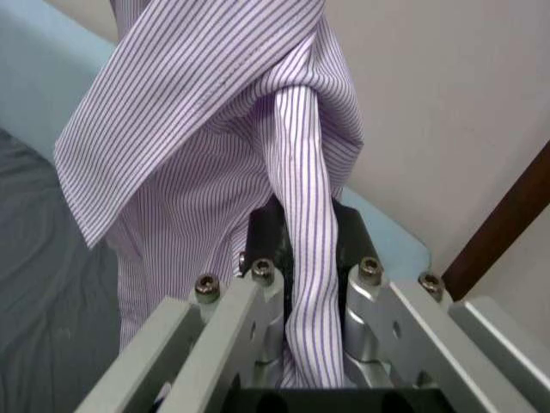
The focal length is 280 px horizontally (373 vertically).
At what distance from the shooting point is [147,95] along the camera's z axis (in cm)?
11.9

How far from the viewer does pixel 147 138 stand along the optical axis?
12.4cm

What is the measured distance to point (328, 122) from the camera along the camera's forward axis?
13.3 cm

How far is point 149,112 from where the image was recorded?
0.121 metres

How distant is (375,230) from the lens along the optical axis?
2.153 ft

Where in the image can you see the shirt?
(305, 259)

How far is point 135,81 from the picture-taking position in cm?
11.8

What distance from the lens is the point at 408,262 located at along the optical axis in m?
0.629

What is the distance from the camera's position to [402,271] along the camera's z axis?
1.971 feet
